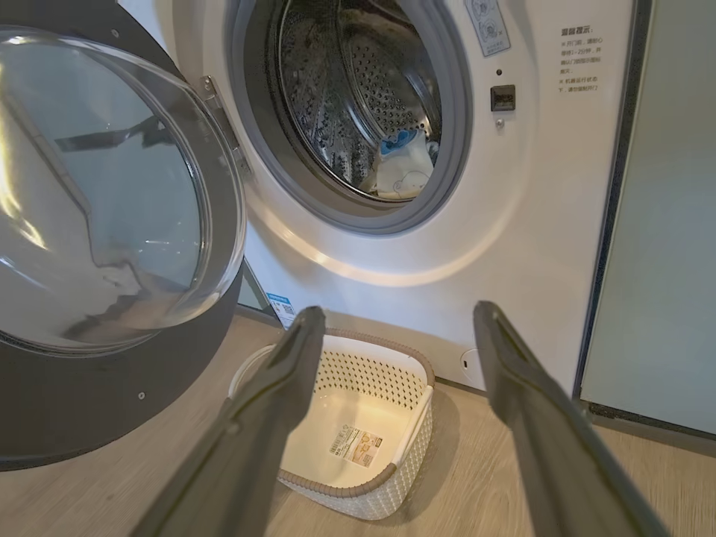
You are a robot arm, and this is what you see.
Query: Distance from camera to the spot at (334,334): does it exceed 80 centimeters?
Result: No.
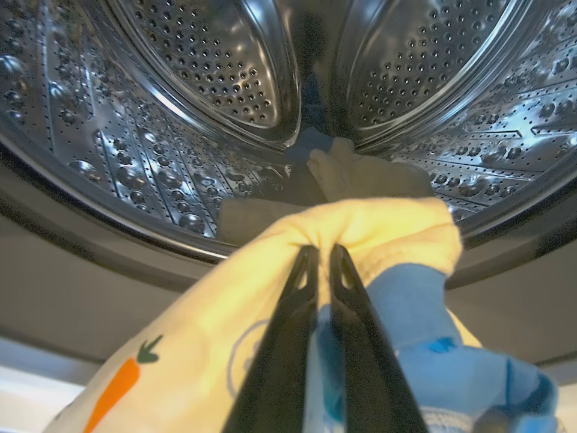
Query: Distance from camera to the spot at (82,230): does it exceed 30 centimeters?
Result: No.
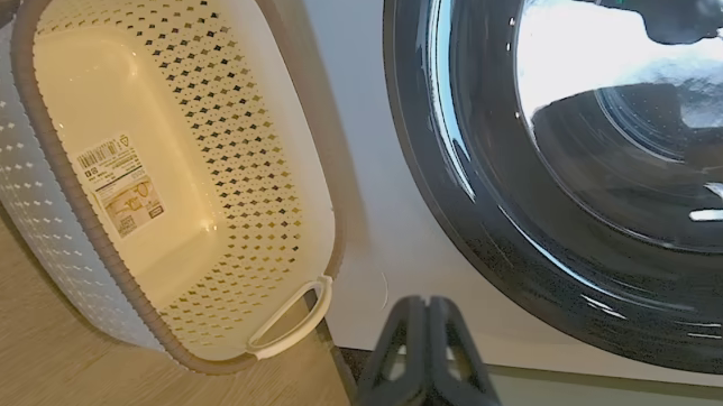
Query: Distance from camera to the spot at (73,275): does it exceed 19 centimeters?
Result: Yes.
